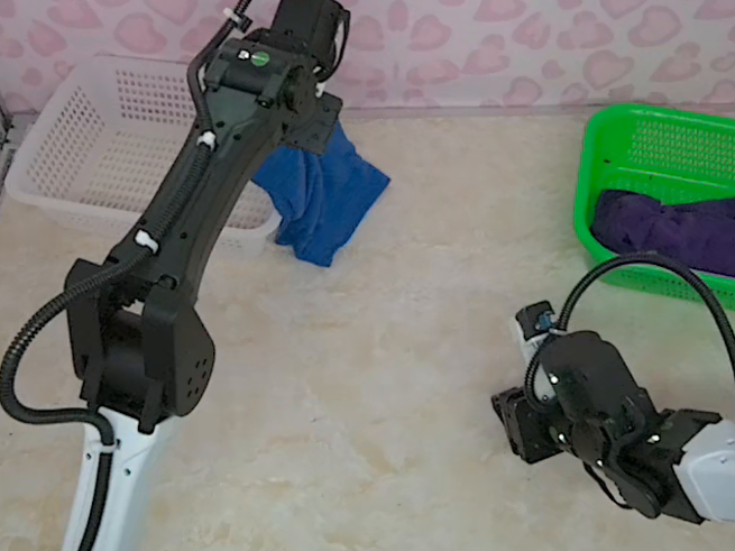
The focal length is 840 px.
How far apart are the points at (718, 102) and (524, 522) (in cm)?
71.9
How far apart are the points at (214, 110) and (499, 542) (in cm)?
52.5
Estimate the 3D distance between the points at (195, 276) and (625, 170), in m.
0.725
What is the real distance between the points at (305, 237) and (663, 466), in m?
0.515
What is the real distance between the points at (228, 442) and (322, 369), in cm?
13.3
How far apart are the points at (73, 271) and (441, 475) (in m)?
0.488
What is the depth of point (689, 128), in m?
1.095
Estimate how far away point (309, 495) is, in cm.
88.1
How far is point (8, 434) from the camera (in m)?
0.924
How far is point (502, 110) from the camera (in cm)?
125.8
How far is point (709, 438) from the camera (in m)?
0.647
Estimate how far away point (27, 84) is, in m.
1.220
